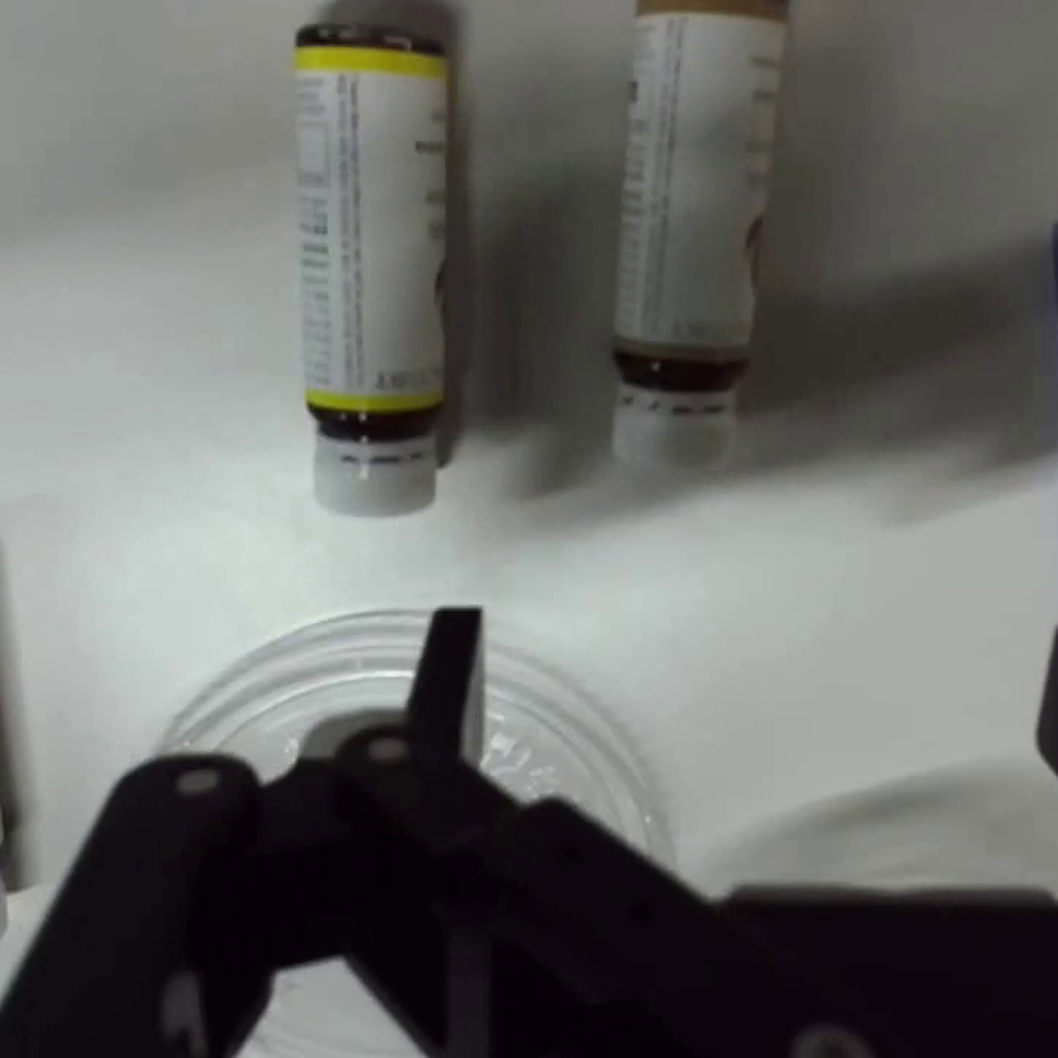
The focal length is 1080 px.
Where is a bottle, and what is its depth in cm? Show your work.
Location: (369, 71)
Edge pixels: (300, 270), (444, 270)
Span in pixels = 444 - 300 = 144 px
Physical span ≈ 2.4 cm
Distance = focal length · physical span / span in pixels = 1080 · 2.4 / 144 = 18.0 cm
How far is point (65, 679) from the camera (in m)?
0.217
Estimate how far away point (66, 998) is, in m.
0.081
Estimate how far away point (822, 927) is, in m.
0.092
